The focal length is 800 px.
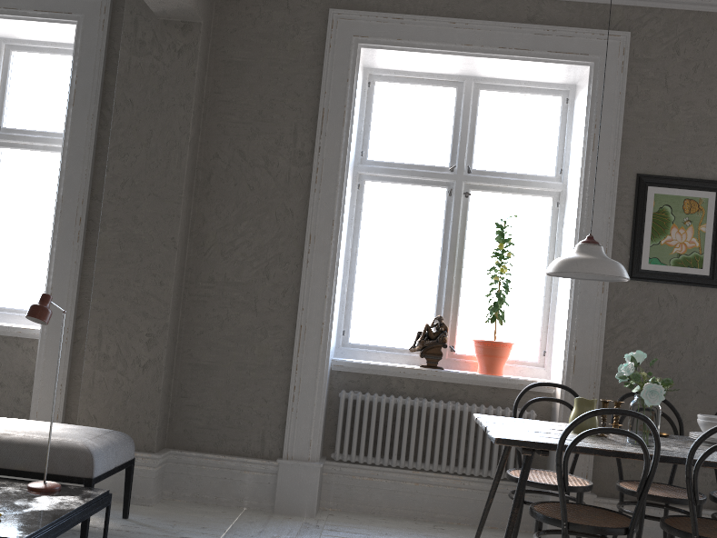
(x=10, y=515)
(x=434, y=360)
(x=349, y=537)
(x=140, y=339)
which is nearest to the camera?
(x=10, y=515)

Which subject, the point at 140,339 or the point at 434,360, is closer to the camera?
the point at 140,339

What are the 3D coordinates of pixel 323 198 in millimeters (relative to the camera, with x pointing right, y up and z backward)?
(-209, 413, -4735)

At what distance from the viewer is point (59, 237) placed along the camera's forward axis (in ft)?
15.7

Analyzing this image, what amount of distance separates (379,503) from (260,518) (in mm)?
765

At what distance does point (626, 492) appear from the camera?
158 inches

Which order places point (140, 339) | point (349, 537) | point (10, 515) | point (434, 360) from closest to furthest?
point (10, 515) < point (349, 537) < point (140, 339) < point (434, 360)

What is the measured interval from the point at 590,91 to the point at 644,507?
234cm

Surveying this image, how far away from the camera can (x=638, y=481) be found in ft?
14.1

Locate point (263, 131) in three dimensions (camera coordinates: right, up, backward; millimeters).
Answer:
(-569, 819, -4812)

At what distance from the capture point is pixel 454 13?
15.8 ft

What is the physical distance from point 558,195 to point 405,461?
191 centimetres

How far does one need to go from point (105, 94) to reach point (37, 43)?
0.84 metres

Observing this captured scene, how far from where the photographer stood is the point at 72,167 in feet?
15.8

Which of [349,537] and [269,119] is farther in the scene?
[269,119]

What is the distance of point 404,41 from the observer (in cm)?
477

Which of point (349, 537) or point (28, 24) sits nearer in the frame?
point (349, 537)

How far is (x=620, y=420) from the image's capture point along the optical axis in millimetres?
4343

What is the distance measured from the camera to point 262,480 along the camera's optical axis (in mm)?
4640

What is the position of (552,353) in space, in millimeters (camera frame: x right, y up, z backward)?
(1199, -527, -4983)

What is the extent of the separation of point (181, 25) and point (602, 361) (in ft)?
10.1

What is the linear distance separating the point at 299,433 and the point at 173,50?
2.33 metres

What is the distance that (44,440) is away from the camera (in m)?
3.69
